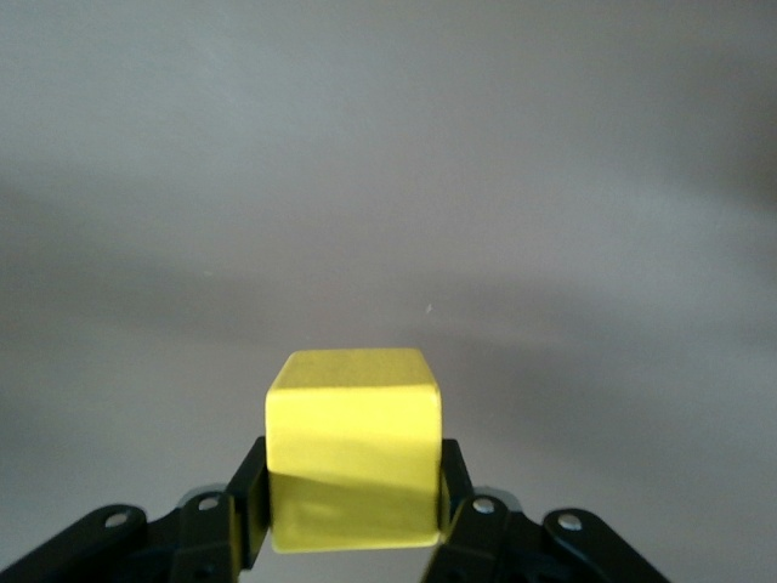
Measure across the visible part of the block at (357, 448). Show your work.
Actual span ≈ 5.0 cm
Edge pixels: (268, 452), (441, 445)
Apparent span = sqrt((441 - 268)^2 + (452 - 445)^2) = 173 px
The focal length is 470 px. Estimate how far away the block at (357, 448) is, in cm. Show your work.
Distance from the camera = focal length * actual span / apparent span = 470 * 5.0 / 173 = 13.6 cm
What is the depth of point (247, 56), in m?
0.32
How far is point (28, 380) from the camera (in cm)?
38.2
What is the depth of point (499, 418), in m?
0.37
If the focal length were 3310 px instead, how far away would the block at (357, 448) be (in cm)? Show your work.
Distance from the camera = focal length * actual span / apparent span = 3310 * 5.0 / 173 = 95.7 cm
